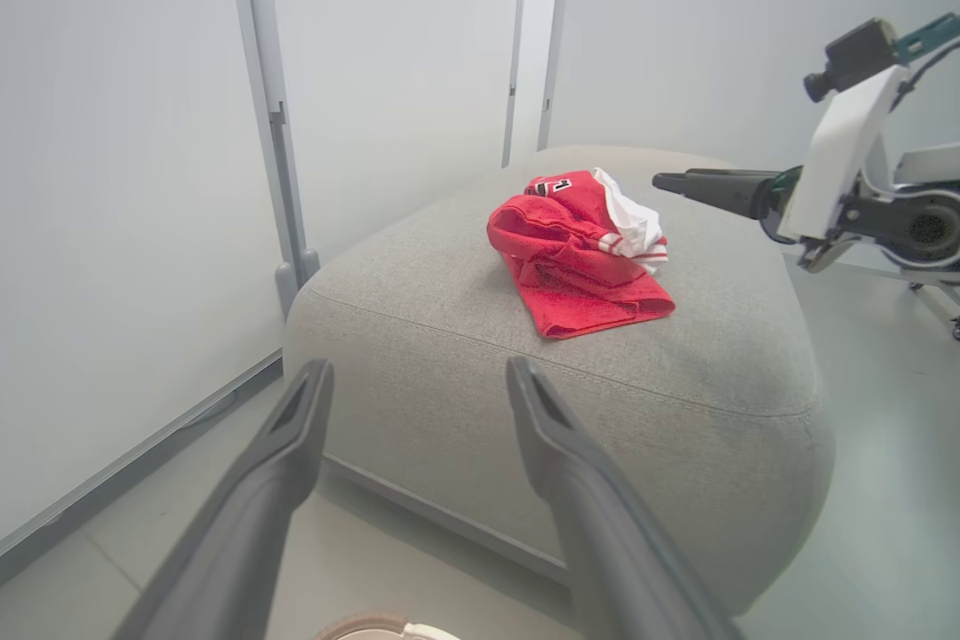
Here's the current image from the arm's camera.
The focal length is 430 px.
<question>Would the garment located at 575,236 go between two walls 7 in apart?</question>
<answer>yes</answer>
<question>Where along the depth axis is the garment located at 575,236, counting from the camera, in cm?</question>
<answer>roughly 39.0 cm</answer>
